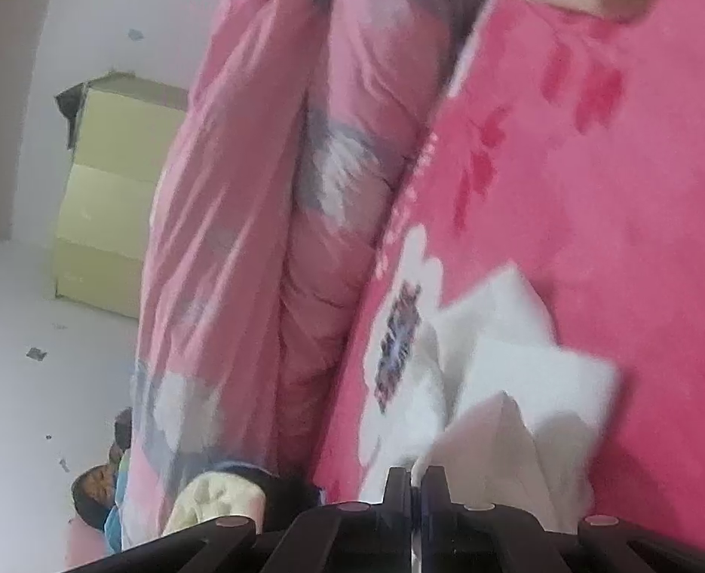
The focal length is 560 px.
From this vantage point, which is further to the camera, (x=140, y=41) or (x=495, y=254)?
(x=140, y=41)

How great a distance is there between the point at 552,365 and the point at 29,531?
189.5 centimetres

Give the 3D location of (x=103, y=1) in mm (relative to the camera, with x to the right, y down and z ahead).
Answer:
(-1267, -1437, 2371)

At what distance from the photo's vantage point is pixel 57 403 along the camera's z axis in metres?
2.058

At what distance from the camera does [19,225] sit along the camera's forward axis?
288.2cm

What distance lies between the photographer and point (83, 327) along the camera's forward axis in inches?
98.85

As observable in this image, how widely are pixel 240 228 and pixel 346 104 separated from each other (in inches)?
8.77

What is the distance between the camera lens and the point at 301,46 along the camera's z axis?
777 mm

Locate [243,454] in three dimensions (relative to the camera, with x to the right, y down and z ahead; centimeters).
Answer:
(-17.1, 25.3, 83.0)

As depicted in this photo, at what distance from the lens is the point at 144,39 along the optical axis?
2484 millimetres

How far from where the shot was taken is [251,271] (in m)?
0.790

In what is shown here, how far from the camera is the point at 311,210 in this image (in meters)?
0.802

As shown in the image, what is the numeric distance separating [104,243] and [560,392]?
8.371 ft

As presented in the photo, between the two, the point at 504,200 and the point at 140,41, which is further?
the point at 140,41

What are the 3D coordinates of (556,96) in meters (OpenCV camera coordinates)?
(0.147, -0.144, 0.384)

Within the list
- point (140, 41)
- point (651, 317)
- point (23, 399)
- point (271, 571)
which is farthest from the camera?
point (140, 41)

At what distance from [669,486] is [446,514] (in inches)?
4.23

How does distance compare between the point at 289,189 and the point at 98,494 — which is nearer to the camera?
the point at 289,189

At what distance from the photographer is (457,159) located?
587 mm

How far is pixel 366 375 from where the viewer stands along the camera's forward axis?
697mm

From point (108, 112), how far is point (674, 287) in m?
2.485

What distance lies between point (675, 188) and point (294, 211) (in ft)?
2.130

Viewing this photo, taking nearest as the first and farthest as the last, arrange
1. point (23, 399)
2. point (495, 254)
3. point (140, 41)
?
1. point (495, 254)
2. point (23, 399)
3. point (140, 41)
